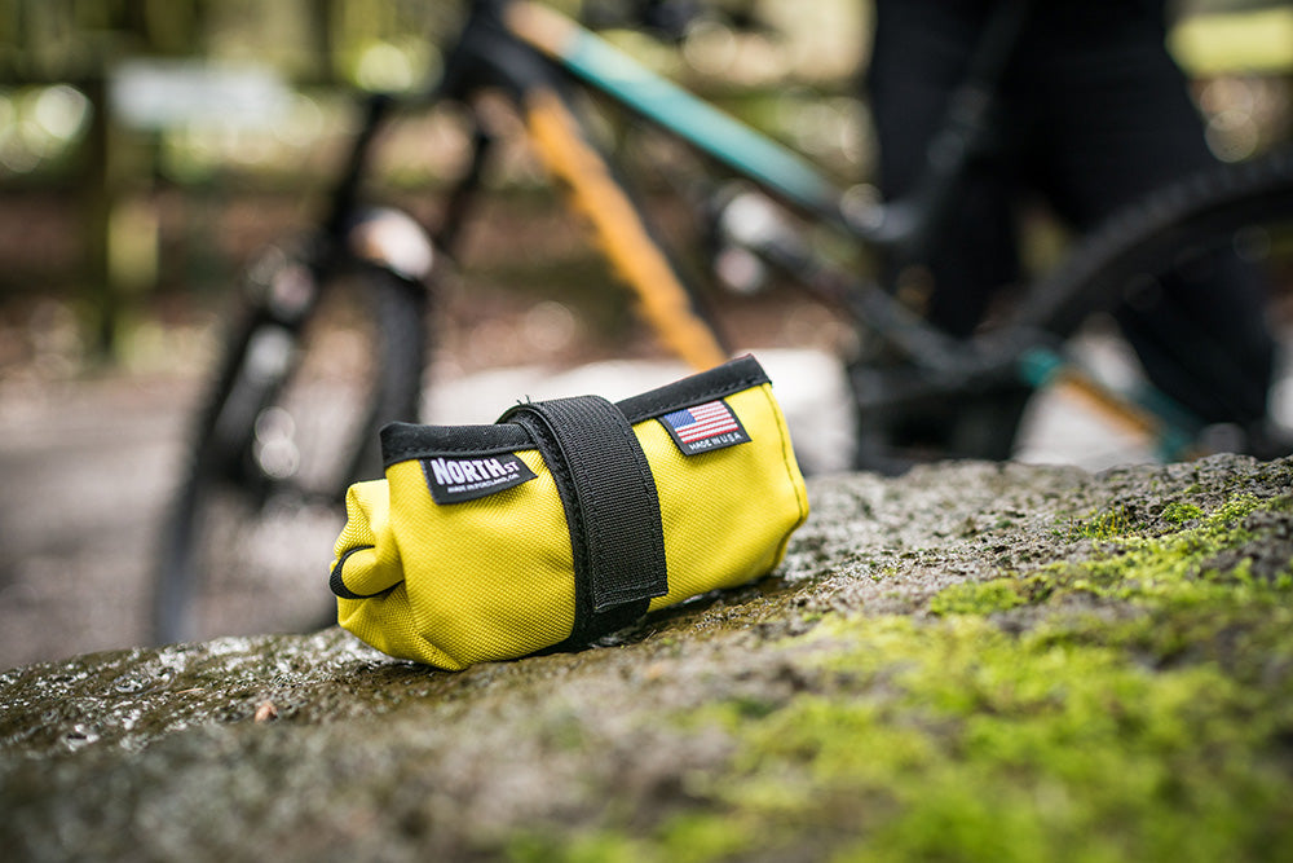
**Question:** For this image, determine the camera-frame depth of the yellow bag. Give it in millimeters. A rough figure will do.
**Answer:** 387 millimeters.

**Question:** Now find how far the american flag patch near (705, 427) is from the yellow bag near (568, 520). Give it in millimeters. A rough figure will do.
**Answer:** Somewhere around 65 millimeters.

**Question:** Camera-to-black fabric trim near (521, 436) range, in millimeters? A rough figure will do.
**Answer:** It's roughly 400 millimeters from the lens.

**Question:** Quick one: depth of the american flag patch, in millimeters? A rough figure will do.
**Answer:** Somewhere near 420 millimeters.

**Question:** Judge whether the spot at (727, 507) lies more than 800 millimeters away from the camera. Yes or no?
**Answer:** no

